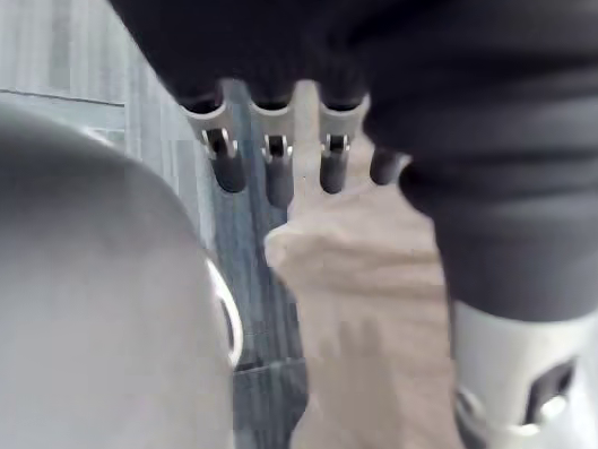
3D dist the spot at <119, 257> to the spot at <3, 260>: 1.8 inches.
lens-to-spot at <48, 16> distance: 29.1 inches.
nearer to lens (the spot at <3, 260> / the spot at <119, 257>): The spot at <3, 260>.
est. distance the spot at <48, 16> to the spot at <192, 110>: 34.1 inches.
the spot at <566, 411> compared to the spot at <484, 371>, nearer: The spot at <484, 371>.
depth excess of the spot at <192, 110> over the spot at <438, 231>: 2.4 inches.
